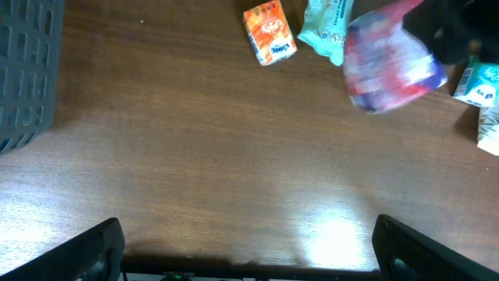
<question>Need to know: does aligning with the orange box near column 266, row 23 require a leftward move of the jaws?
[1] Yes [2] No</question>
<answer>2</answer>
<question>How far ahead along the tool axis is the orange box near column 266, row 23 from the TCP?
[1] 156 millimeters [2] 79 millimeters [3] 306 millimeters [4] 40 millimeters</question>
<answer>3</answer>
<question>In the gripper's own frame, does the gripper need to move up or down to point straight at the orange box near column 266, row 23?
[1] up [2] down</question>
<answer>1</answer>
